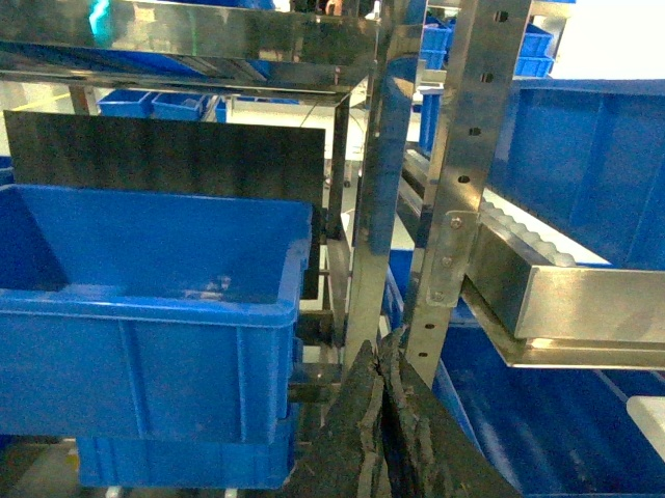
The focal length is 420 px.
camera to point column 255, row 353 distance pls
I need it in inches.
~14.0 inches
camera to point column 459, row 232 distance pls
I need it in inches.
~18.1 inches
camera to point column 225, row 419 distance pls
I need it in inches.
~15.4 inches
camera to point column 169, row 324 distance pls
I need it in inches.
~13.5 inches
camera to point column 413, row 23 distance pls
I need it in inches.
~13.1 inches
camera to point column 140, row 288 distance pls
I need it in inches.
~27.6 inches
